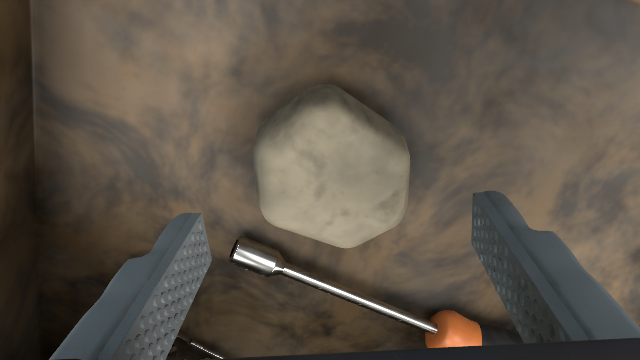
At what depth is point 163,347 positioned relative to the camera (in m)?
0.123

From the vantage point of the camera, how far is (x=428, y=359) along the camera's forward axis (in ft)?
0.233

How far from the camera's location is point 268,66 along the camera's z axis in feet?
0.617

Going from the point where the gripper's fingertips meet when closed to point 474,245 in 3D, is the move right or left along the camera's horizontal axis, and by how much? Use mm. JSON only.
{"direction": "right", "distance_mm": 47}

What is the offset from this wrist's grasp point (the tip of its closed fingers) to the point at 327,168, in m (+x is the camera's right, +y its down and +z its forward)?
(-0.003, -0.021, 0.016)

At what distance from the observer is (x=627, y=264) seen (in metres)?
0.253

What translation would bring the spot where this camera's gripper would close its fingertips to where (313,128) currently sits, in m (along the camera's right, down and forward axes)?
(-0.008, -0.036, 0.007)

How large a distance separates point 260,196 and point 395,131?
62 mm

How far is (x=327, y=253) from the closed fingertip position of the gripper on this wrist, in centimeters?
9.0

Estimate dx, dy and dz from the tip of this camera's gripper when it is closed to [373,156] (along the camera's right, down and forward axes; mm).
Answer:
(14, -26, 13)

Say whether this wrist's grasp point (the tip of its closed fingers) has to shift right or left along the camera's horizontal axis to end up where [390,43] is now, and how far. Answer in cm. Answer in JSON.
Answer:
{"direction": "right", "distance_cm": 2.2}

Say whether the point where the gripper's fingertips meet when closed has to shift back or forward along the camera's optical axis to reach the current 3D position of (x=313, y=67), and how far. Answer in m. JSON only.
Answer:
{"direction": "forward", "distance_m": 0.025}

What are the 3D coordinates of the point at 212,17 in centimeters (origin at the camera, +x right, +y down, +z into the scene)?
(-4.1, -6.2, 17.7)

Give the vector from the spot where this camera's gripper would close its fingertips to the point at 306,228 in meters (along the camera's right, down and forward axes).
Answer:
(-0.012, 0.004, 0.034)

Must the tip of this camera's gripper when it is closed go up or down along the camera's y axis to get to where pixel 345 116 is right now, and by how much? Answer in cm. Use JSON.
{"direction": "up", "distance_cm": 4.0}

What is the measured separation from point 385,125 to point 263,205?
6.0 cm

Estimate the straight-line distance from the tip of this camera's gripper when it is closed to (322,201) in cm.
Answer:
2.7

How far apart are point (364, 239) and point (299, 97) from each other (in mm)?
68

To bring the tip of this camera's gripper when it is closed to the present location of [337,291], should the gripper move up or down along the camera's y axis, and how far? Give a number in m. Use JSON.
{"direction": "down", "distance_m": 0.043}

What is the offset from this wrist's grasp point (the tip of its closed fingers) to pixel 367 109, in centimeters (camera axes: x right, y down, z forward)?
(1.3, -4.5, 2.2)
